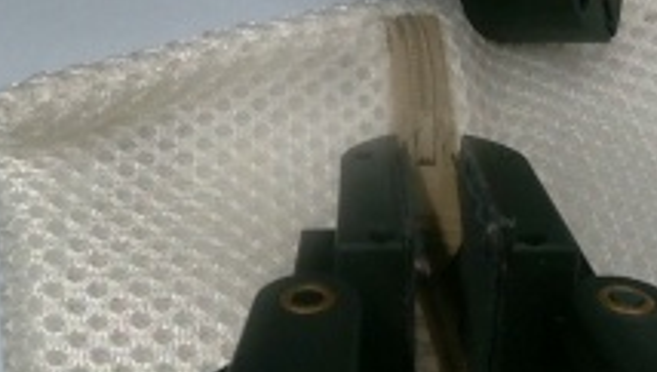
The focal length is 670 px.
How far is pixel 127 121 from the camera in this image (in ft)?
0.364

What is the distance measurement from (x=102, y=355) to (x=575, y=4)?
9.1cm

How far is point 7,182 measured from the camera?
0.352 ft

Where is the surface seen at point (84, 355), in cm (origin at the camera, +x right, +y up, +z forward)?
(-3.4, -2.3, 9.5)

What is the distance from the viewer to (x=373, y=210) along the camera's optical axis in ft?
0.266

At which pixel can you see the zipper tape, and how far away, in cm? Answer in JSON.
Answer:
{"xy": [419, 90], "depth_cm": 11.1}

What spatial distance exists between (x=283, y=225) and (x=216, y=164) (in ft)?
0.050

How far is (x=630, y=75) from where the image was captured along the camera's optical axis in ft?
0.409

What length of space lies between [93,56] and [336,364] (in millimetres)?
103

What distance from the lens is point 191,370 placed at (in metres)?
0.094

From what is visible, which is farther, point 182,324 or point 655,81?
point 655,81

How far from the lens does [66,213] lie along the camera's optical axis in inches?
4.07

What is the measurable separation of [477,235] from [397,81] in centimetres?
4.0

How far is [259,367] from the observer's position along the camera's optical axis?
0.061 m

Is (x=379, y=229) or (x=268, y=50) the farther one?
(x=268, y=50)

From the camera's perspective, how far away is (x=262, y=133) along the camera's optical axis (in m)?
0.110

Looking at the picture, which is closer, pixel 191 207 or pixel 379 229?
pixel 379 229

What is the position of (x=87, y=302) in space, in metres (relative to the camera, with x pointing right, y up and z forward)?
(-0.034, -0.017, 0.098)
